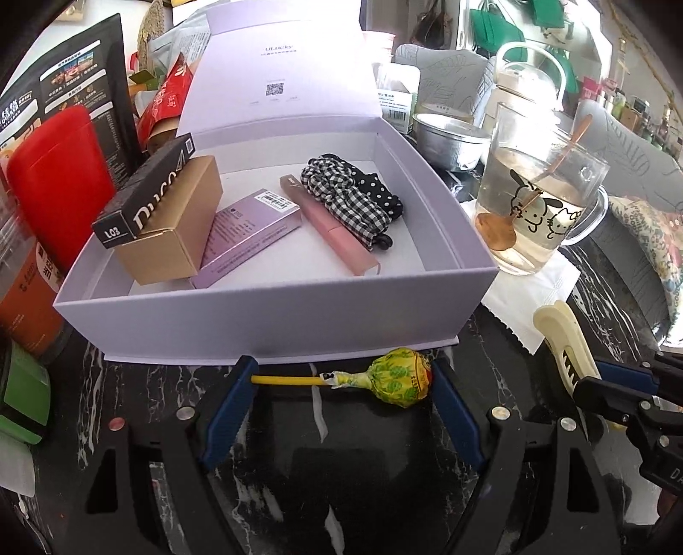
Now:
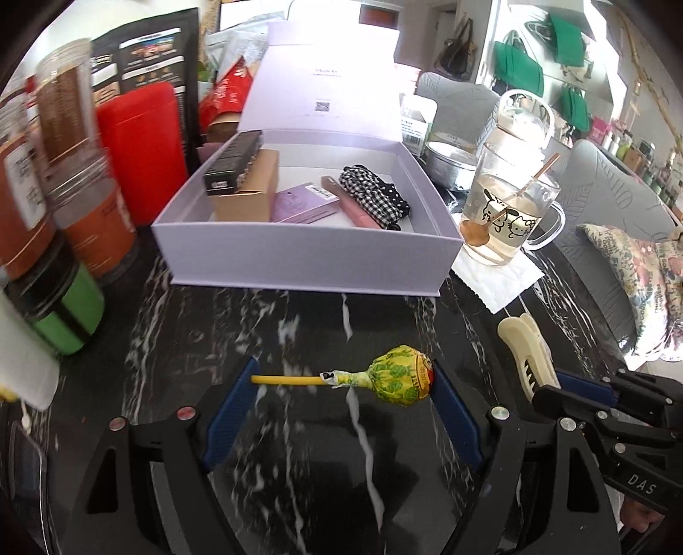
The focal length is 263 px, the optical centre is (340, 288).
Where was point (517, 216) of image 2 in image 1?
[560, 208]
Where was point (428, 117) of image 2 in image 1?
[412, 86]
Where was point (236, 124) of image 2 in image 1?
[176, 130]
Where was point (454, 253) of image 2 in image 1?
[482, 290]
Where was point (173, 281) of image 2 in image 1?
[105, 358]
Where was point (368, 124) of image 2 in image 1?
[335, 100]
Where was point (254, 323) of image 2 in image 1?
hidden
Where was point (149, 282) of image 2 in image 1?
[86, 357]
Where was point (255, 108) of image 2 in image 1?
[194, 107]
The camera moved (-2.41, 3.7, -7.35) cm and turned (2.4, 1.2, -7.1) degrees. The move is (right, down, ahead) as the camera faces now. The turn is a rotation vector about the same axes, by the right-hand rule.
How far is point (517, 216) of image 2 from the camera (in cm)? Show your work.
In image 1: (560, 208)
Lens distortion: too large to triangulate
Depth by eye ≈ 18.5 cm
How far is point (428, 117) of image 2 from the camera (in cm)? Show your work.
In image 1: (412, 86)
Lens distortion: too large to triangulate
Depth by eye ≈ 39.3 cm
